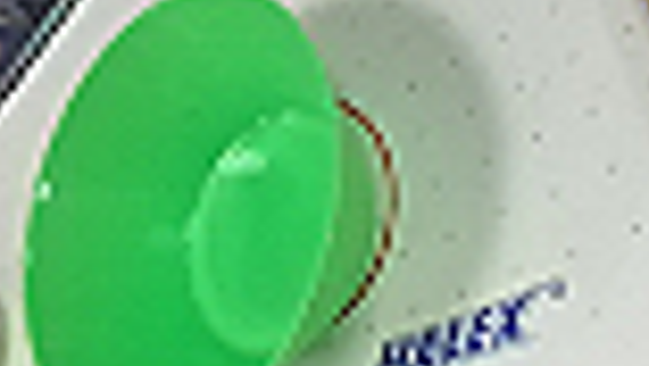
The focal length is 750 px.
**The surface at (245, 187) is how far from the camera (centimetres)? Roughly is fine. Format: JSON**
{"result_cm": 40}

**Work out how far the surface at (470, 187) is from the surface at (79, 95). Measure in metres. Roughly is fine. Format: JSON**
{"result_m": 0.21}

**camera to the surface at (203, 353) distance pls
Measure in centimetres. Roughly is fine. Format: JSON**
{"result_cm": 38}

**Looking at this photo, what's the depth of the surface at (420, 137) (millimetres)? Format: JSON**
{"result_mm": 337}

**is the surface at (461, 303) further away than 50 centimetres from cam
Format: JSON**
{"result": false}

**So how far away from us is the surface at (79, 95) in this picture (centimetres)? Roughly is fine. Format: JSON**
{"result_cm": 40}

